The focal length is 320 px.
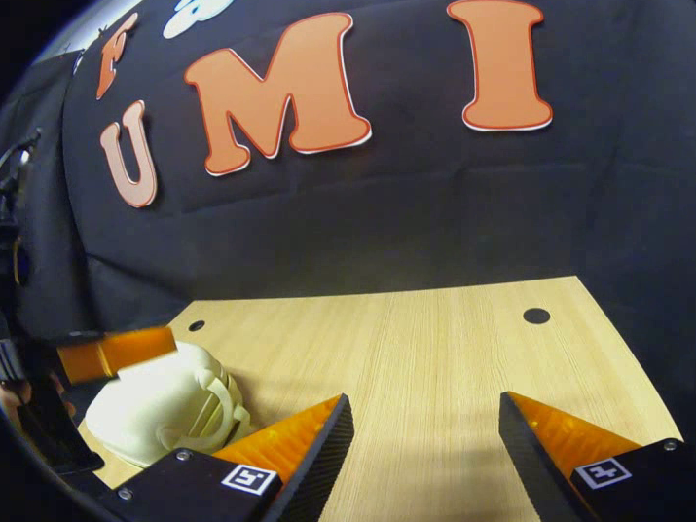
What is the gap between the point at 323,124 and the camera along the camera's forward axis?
0.48m

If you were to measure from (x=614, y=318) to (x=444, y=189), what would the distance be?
0.55 m

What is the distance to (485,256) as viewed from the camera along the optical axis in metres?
0.59

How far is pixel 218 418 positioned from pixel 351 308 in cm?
41.5

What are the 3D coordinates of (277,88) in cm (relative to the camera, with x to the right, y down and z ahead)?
(-13.9, -33.3, 45.4)

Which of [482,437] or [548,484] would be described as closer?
[548,484]

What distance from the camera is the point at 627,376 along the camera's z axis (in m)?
0.29

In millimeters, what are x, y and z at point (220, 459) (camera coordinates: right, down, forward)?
(-51, 77, 83)

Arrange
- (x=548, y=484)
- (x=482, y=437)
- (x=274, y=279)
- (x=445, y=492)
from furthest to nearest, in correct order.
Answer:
1. (x=274, y=279)
2. (x=482, y=437)
3. (x=445, y=492)
4. (x=548, y=484)

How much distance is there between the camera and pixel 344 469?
0.32 meters

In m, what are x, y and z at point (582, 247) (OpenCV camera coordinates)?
(0.487, -0.035, 0.518)

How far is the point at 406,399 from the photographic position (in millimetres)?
419

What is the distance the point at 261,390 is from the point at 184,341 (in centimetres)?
34.3

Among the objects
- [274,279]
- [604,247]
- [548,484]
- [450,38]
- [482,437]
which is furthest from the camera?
[274,279]

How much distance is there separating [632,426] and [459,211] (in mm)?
503

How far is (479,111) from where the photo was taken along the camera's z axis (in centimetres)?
41.9

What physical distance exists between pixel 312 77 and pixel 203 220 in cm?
42.2

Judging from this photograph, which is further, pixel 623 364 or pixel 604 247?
pixel 604 247

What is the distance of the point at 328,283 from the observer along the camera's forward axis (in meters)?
0.71

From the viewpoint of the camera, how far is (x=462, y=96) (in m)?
0.41

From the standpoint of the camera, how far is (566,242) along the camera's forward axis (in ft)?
1.71

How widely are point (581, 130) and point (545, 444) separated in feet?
1.84

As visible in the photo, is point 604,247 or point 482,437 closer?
point 482,437
